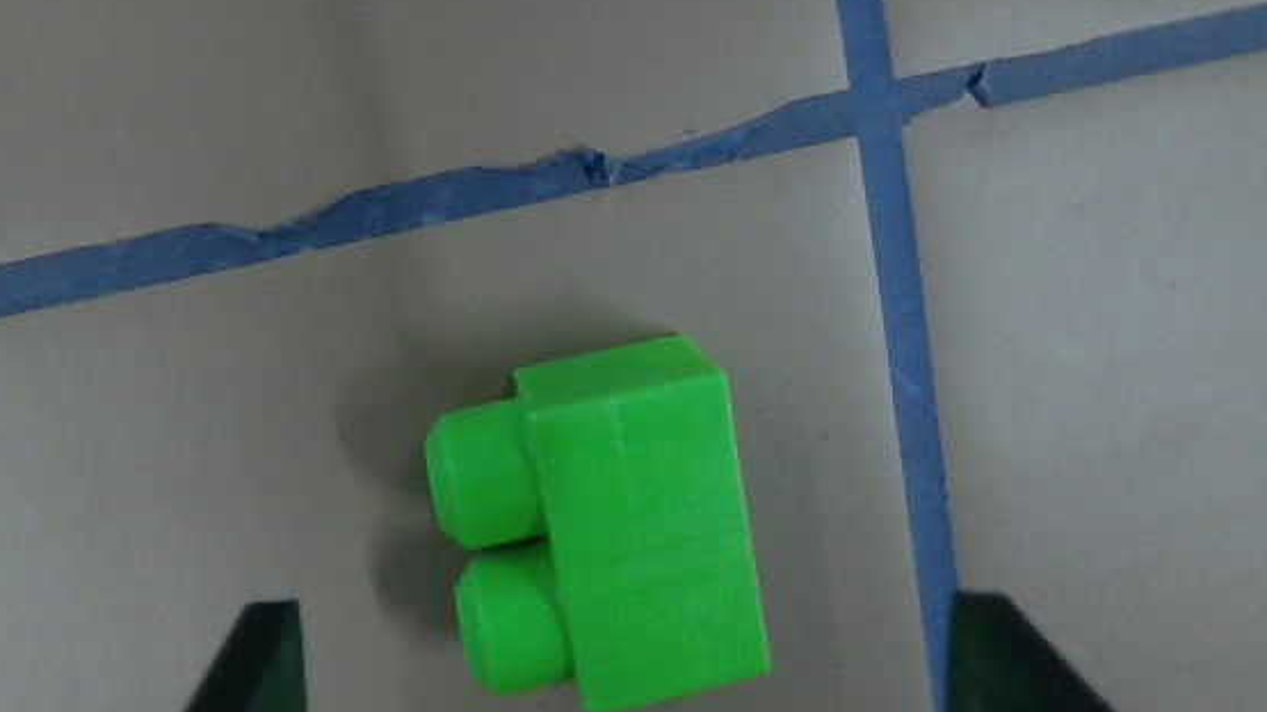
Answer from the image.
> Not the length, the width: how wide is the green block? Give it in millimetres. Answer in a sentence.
I'd put it at 55 millimeters.
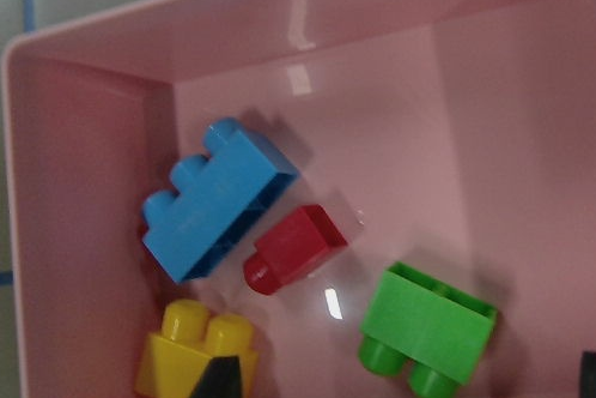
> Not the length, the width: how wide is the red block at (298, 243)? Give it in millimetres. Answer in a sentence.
I'd put it at 33 millimeters.
